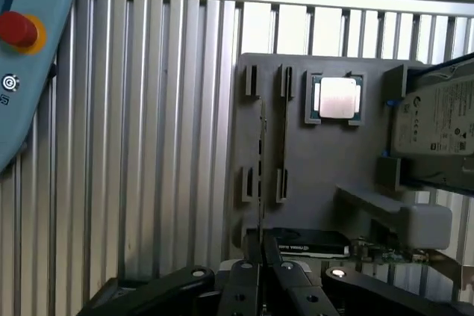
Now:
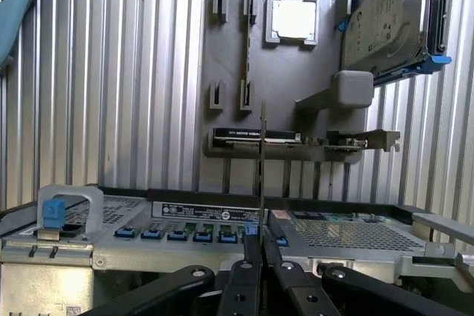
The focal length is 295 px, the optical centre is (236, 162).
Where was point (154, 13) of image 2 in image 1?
[179, 88]
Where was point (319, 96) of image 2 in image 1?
[375, 213]
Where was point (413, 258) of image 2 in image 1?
out of view
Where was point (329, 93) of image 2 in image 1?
[392, 223]
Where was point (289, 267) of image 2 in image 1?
on the gripper
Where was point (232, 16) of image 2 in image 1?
[266, 91]
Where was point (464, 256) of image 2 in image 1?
out of view
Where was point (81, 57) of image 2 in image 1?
[99, 137]
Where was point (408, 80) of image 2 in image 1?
hidden
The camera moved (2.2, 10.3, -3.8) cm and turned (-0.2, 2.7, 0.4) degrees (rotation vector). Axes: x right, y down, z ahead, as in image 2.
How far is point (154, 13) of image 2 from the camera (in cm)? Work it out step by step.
Match in image 1: (179, 88)
Lens distortion: small
Corrected for the turn = (179, 88) rotated by (0.2, -2.7, -0.4) degrees = (164, 87)
Parallax in y = 87 - 13 = 74 px
Pixels from centre = 87 - 162 = -75 px
Depth = (focal length * move down - pixels from centre * move ahead) / parallax = (295 * 10.3 - (-75) * (-3.8)) / 74 = (3038.5 - 285) / 74 = 2753.5 / 74 = 37.2 cm
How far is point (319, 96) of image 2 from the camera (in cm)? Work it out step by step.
Match in image 1: (375, 213)
Lens distortion: small
Corrected for the turn = (375, 213) rotated by (0.2, -2.7, -0.4) degrees = (359, 210)
Parallax in y = 210 - 96 = 114 px
Pixels from centre = 210 - 162 = 48 px
Depth = (focal length * move down - pixels from centre * move ahead) / parallax = (295 * 10.3 - 48 * (-3.8)) / 114 = (3038.5 - (-182.4)) / 114 = 3220.9 / 114 = 28.3 cm
